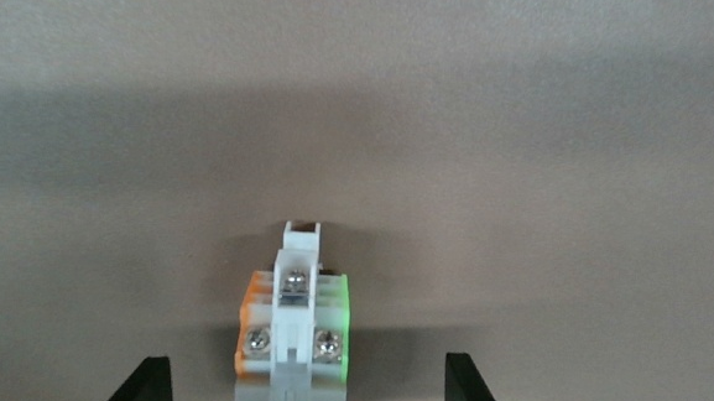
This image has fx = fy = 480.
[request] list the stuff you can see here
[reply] white part with screws, two black gripper tips, plain brownish-grey surface
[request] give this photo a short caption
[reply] small screw-terminal part near a gripper
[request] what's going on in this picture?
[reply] a small white plastic electrical-looking part with screws and orange and green sides sits on a plain brownish-grey surface, with two dark gripper tips at the bottom edge.
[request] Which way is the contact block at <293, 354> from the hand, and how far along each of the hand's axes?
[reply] Left by 0.2cm; up by 2.2cm; back by 3.8cm
